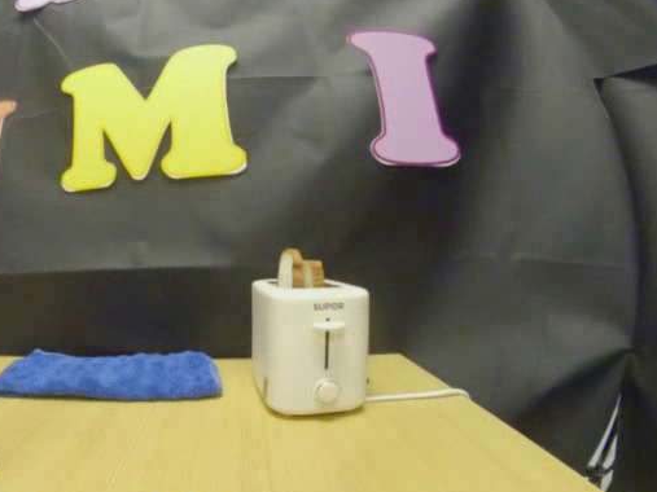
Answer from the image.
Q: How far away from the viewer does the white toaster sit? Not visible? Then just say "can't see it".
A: about 45.5 cm
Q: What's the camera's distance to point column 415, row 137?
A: about 67.6 cm
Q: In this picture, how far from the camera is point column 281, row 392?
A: about 45.5 cm
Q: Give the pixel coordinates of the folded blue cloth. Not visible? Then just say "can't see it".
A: column 105, row 374
